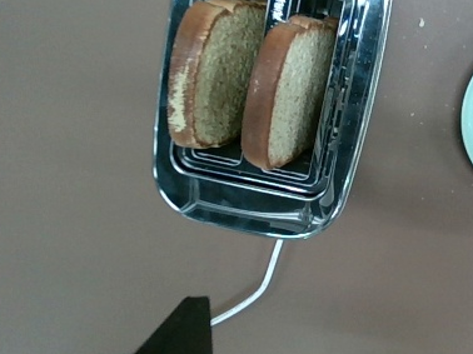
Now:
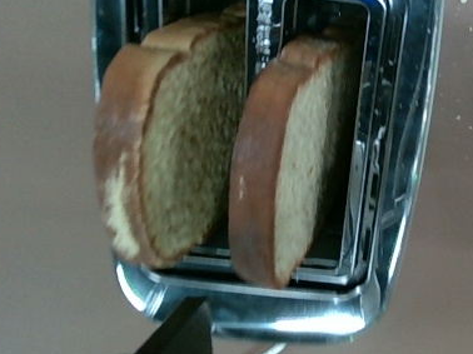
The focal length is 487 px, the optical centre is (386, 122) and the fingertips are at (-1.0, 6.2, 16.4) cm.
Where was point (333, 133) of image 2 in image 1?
[314, 86]
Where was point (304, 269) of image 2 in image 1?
[285, 173]
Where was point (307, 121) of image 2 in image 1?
[298, 61]
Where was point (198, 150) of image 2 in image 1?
[225, 79]
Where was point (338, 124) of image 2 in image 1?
[318, 82]
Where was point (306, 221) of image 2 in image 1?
[290, 135]
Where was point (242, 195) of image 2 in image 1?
[255, 90]
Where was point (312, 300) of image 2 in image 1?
[287, 198]
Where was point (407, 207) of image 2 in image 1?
[358, 135]
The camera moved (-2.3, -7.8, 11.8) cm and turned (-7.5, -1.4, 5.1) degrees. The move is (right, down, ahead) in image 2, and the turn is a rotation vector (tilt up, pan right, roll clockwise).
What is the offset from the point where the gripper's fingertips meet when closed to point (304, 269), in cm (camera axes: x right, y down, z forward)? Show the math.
In image 1: (285, 173)
Lens distortion: small
With the camera's turn undone = (285, 173) rotated by (7.5, 1.4, -5.1) degrees = (300, 117)
Parallax in y = 117 - 269 = -152 px
Pixels from centre = 117 - 122 = -5 px
Depth = (focal length · move down - pixels from centre · move ahead) / parallax = (487 · (-7.8) - (-5) · 11.8) / (-152) = (-3798.6 - (-59)) / (-152) = -3739.6 / (-152) = 24.6 cm
Right of the camera = (x - centre x) · depth / focal length = (304 - 386) · 24.6 / 487 = -4.1 cm
Down from the camera = (y - centre y) · depth / focal length = (269 - 122) · 24.6 / 487 = 7.4 cm
Offset = (right, down, depth) - fingertips = (-4.1, 7.4, 24.6) - (-1.0, 6.2, 16.4) = (-3.1, 1.2, 8.2) cm
Would closing now pinch that exact spot? no
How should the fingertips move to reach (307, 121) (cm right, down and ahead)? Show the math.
In image 1: (298, 61)
Lens distortion: small
With the camera's turn undone = (298, 61) rotated by (7.5, 1.4, -5.1) degrees = (300, 3)
Parallax in y = 3 - 121 = -118 px
Pixels from centre = 3 - 122 = -119 px
Depth = (focal length · move down - pixels from centre · move ahead) / parallax = (487 · (-7.8) - (-119) · 11.8) / (-118) = (-3798.6 - (-1404.2)) / (-118) = -2394.4 / (-118) = 20.3 cm
Right of the camera = (x - centre x) · depth / focal length = (307 - 386) · 20.3 / 487 = -3.3 cm
Down from the camera = (y - centre y) · depth / focal length = (121 - 122) · 20.3 / 487 = 0.0 cm
Offset = (right, down, depth) - fingertips = (-3.3, 0.0, 20.3) - (-1.0, 6.2, 16.4) = (-2.3, -6.2, 3.9) cm
Would closing now pinch that exact spot? no
